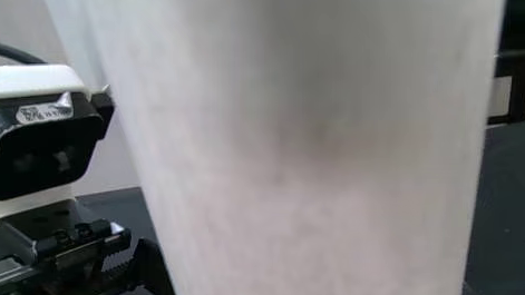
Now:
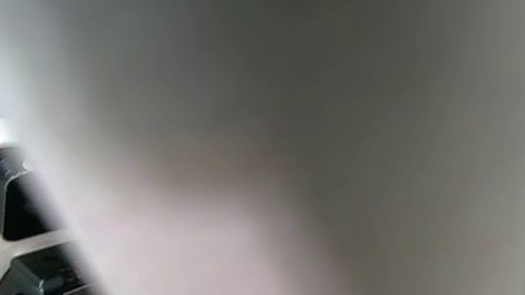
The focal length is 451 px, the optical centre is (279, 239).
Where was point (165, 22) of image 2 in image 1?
out of view
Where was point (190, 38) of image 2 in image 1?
out of view
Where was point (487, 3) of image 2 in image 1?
out of view
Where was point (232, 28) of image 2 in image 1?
out of view
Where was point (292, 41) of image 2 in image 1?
out of view
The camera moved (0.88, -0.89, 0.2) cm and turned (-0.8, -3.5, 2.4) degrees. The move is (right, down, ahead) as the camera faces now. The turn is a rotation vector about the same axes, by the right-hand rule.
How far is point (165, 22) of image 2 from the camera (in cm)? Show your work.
Same point in image 1: out of view, so can't triangulate
Estimated depth ≈ 4.5 cm
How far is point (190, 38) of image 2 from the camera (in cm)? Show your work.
Same point in image 1: out of view, so can't triangulate
Estimated depth ≈ 4.6 cm
